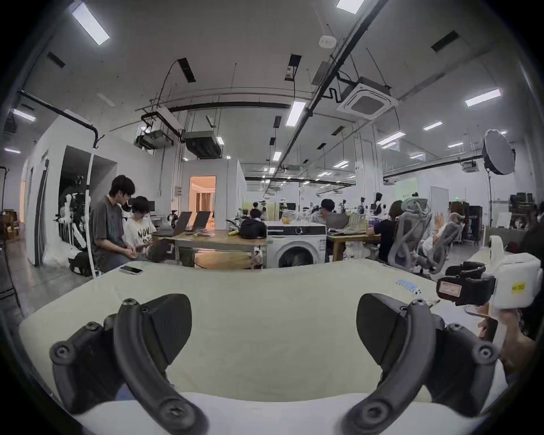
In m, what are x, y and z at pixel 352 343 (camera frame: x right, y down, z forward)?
(0.241, 0.381, 0.352)

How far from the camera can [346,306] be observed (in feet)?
1.867

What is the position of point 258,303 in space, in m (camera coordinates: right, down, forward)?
(-0.059, 0.366, 0.627)

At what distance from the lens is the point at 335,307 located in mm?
575

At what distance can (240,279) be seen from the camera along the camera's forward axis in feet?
2.940

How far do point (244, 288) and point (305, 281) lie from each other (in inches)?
13.55

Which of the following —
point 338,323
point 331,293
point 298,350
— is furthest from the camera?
point 331,293

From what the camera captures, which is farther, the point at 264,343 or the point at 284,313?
the point at 284,313

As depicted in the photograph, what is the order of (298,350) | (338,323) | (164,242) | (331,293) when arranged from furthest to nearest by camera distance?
(164,242) → (331,293) → (338,323) → (298,350)

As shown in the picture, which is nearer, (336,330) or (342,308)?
(336,330)

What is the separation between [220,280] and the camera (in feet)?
2.828

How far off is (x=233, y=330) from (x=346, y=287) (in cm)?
59.5

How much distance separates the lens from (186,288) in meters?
0.710

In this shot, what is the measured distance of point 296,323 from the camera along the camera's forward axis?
0.488m

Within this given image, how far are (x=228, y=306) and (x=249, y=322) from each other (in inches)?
5.64

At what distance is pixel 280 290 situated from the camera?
75.2 cm

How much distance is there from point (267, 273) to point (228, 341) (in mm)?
619

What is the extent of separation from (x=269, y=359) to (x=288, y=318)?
209 mm

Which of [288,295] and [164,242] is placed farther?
[164,242]

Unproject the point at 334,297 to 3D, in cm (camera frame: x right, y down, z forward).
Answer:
(28.8, 36.7, 65.3)

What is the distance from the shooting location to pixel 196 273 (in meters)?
0.937

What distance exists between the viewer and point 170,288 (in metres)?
0.682

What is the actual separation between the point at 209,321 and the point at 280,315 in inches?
10.36
